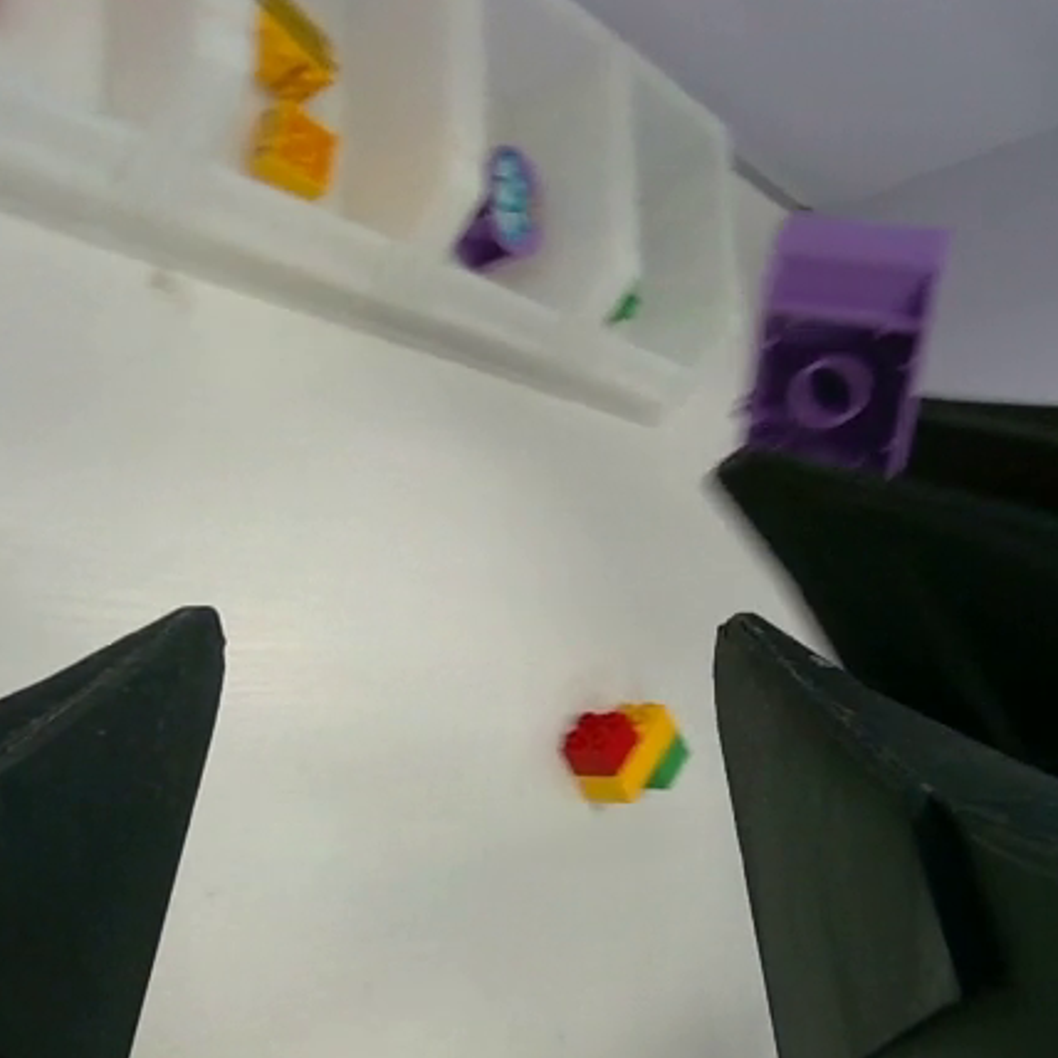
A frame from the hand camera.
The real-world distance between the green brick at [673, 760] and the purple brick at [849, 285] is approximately 42.6 centimetres.
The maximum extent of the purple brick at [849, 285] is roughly 4.5 centimetres.
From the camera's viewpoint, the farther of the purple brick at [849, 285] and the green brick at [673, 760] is the green brick.
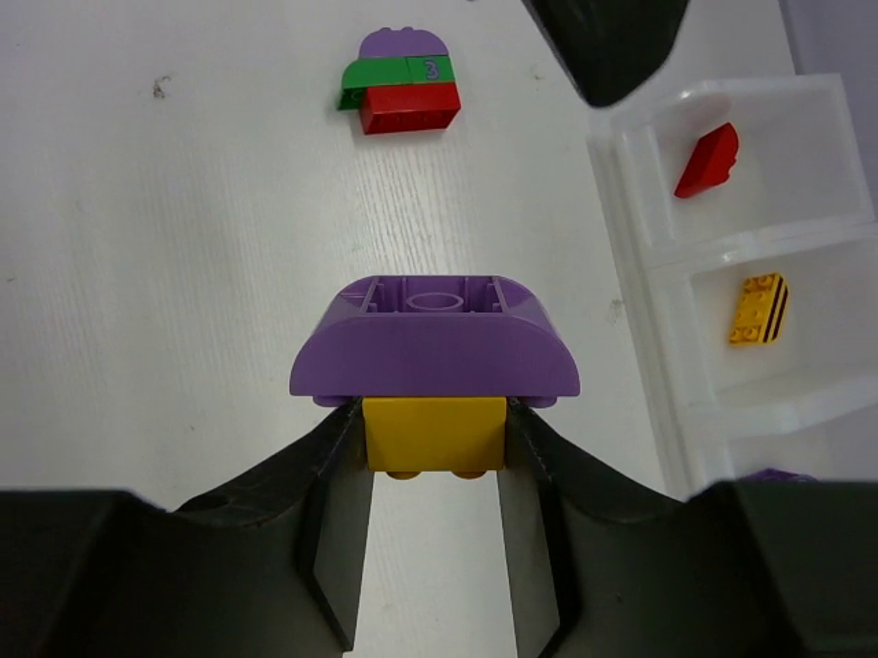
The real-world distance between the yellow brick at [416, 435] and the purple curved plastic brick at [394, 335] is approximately 2.4 centimetres.
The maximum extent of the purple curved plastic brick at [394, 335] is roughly 5.4 centimetres.
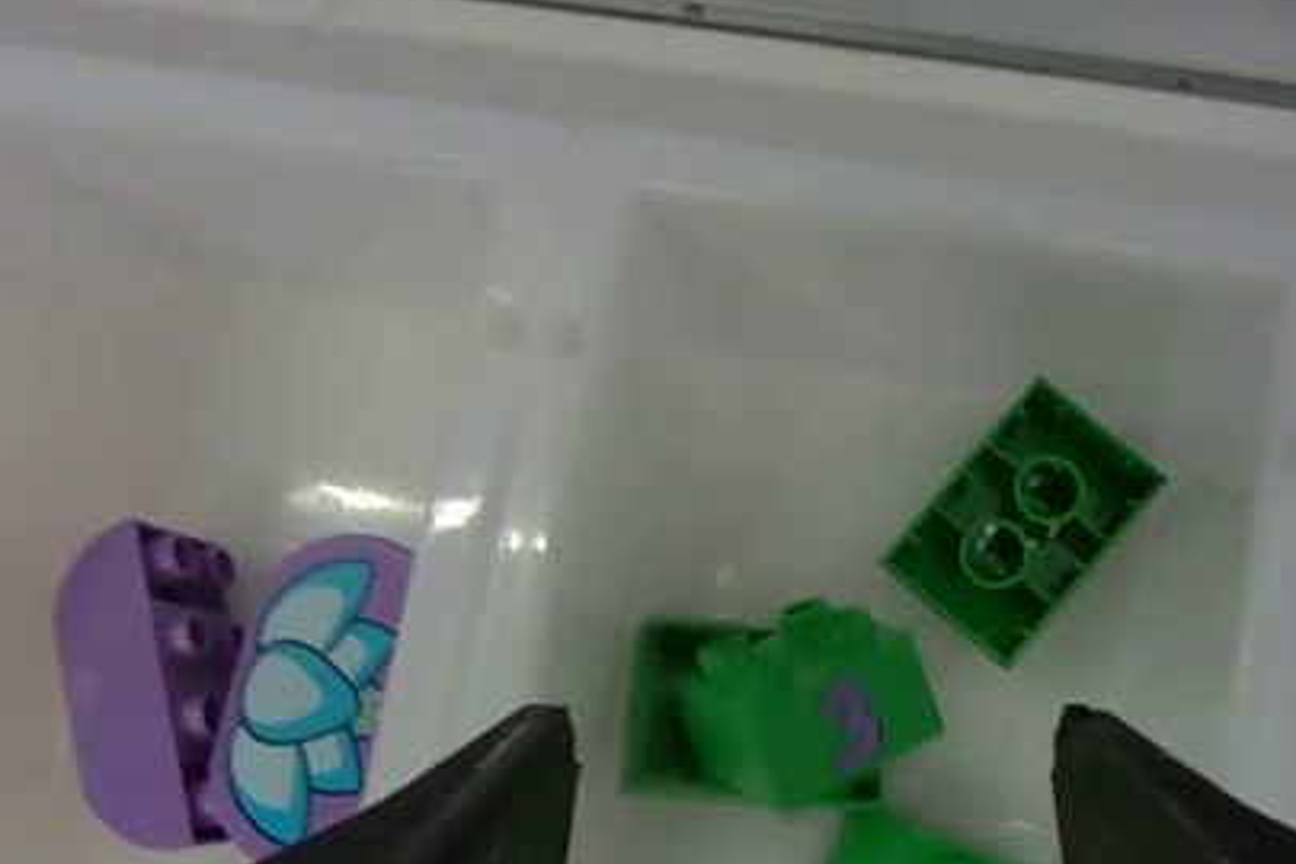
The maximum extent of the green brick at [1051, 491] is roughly 4.7 centimetres.
